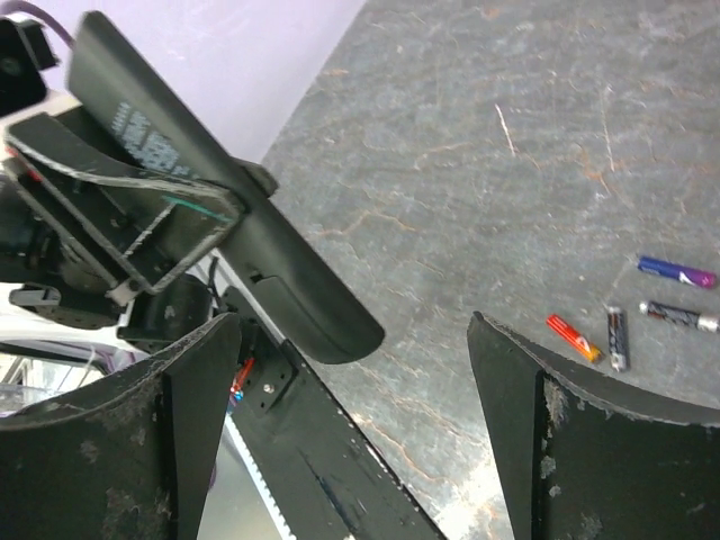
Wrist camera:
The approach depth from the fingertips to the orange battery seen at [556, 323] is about 9.2 centimetres.
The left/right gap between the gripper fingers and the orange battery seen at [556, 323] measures 15.0 centimetres to the right.
